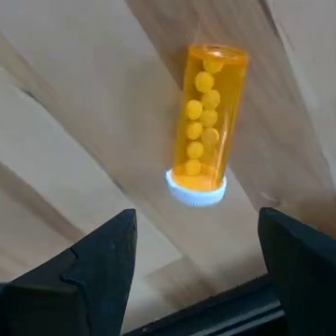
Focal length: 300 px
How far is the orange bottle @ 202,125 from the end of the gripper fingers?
4.3 centimeters.
